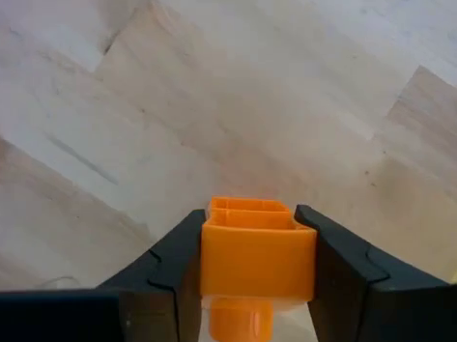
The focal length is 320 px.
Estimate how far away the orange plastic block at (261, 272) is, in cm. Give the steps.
Actual size ≈ 3.0 cm
Endpoints: (201, 271), (315, 274)
Size in pixels = √((315 - 201)² + (274 - 271)²) = 114 px
Depth = focal length · actual size / size in pixels = 320 · 3.0 / 114 = 8.4 cm
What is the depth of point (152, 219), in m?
0.145
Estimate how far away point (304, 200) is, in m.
0.147
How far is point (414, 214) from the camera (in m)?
0.149
